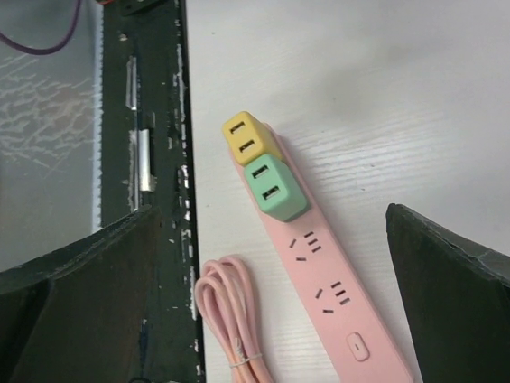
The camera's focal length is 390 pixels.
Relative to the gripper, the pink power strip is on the right.
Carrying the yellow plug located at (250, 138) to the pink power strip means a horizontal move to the right in the frame.
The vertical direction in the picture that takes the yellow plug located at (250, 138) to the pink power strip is down.
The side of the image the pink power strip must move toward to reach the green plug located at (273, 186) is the left.
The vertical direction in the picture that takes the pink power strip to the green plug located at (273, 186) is up.
